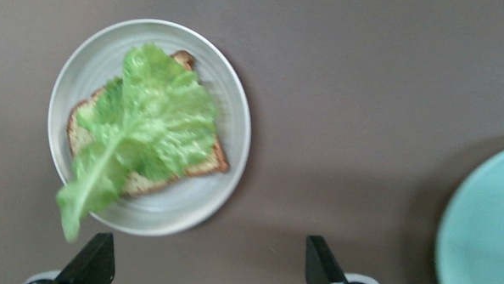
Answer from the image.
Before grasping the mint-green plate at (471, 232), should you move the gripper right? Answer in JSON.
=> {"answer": true}
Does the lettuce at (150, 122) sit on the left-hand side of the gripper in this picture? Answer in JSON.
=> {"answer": true}
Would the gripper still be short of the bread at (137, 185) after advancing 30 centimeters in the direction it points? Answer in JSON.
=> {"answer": false}
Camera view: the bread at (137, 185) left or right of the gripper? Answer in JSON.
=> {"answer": "left"}
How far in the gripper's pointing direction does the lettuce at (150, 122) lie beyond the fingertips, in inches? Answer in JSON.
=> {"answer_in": 4.8}
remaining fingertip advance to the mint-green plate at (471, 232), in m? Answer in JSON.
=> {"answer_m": 0.099}
